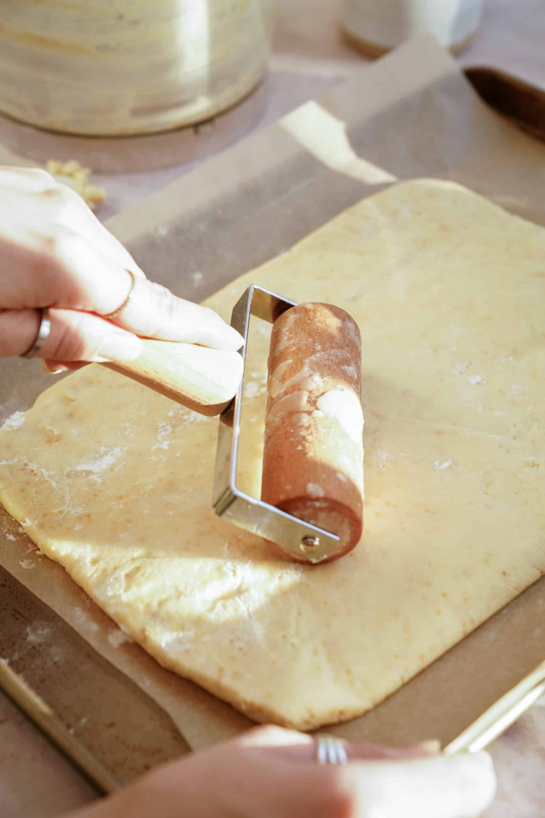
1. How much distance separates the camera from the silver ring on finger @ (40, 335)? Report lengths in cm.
About 37.8 cm
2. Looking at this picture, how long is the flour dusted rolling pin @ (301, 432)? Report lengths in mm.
About 98 mm
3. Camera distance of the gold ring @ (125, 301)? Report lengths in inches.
About 15.2 in
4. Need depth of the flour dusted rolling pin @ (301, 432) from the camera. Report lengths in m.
About 0.424 m
